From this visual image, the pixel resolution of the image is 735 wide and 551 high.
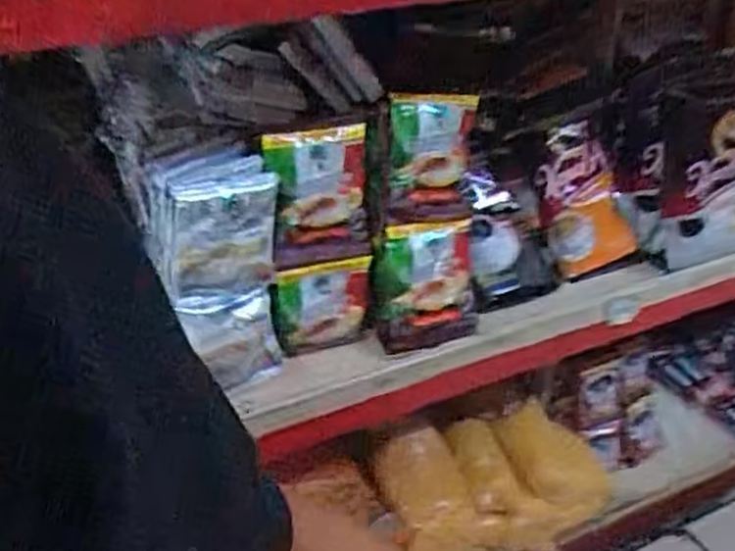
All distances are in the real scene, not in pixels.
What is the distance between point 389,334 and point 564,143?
0.986 feet

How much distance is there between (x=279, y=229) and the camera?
0.632 m

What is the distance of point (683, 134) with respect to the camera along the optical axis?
31.78 inches

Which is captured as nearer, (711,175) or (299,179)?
(299,179)

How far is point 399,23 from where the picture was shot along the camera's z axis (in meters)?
0.661

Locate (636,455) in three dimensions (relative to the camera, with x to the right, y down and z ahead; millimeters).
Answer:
(415, 277, 1132)

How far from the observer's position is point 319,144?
62.0 cm

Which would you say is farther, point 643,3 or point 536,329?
point 536,329

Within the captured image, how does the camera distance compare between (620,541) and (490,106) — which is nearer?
(490,106)

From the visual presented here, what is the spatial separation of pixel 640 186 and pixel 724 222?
0.096 meters

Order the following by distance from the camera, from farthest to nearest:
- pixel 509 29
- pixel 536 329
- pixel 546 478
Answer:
pixel 546 478 → pixel 536 329 → pixel 509 29

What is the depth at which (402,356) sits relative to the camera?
69.1cm

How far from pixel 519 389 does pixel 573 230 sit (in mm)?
422

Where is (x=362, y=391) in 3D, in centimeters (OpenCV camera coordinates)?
(-0.5, 10.7, 67.4)

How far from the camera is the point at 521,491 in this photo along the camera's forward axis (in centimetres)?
98.4

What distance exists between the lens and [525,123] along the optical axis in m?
0.778

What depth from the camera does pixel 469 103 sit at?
25.66 inches

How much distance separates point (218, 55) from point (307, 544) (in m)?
0.414

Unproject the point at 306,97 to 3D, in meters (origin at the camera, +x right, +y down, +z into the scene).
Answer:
(-0.056, -0.161, 0.666)

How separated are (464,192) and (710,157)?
0.286 m

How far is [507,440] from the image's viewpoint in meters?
0.975

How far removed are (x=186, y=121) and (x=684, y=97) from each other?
527 millimetres

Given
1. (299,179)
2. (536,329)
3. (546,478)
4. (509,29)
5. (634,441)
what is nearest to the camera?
(299,179)
